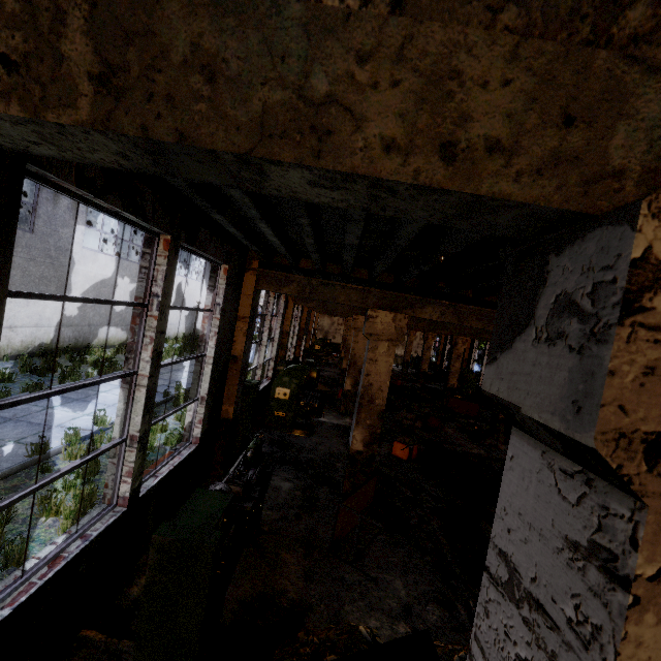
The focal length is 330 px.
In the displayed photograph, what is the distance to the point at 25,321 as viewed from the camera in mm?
12945

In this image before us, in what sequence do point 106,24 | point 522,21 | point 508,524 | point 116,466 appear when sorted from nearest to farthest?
point 522,21 → point 106,24 → point 508,524 → point 116,466

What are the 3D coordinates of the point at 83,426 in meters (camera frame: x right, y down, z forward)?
(-6.06, 2.34, 8.10)

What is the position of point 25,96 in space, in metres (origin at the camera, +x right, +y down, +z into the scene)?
(-0.76, -0.59, 0.83)

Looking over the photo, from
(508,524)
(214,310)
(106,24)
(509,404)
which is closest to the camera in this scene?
(106,24)

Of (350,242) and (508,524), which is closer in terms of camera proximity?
(508,524)

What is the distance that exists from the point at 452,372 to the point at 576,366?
19062 mm

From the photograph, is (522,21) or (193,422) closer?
(522,21)

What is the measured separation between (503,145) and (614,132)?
24 cm

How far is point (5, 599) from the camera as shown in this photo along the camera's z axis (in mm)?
2539

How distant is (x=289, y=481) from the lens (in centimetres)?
709

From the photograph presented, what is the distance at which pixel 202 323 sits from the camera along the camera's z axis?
5727mm

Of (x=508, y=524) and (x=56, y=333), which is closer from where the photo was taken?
(x=508, y=524)

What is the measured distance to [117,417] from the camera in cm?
379

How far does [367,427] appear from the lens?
6746 mm

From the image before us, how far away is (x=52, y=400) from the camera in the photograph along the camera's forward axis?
9492mm

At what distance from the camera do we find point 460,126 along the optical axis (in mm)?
775

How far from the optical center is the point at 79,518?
191 inches

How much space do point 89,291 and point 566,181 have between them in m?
19.5

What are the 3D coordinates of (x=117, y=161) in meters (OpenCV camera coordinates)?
(-0.67, -0.53, 1.04)

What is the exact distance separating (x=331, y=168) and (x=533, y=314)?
72cm

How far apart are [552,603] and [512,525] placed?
0.80 feet

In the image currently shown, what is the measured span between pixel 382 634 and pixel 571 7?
17.6 ft
